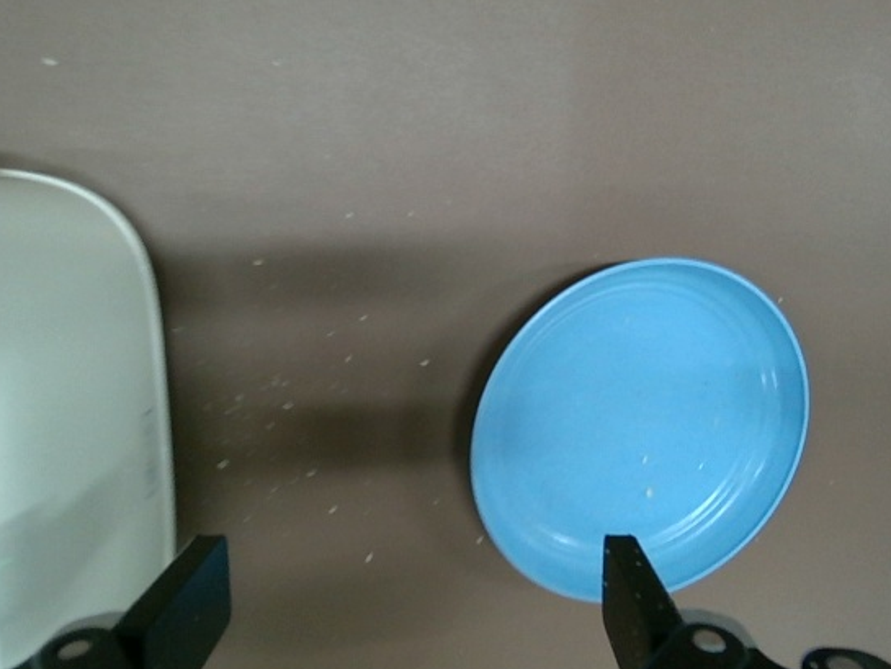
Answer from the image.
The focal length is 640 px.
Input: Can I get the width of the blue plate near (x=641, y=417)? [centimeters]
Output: roughly 20.0 centimeters
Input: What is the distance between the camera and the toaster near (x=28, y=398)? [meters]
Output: roughly 0.168 meters
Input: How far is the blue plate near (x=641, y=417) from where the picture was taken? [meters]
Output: roughly 0.363 meters
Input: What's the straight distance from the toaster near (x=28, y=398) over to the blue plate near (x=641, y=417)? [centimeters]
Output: roughly 29.7 centimeters
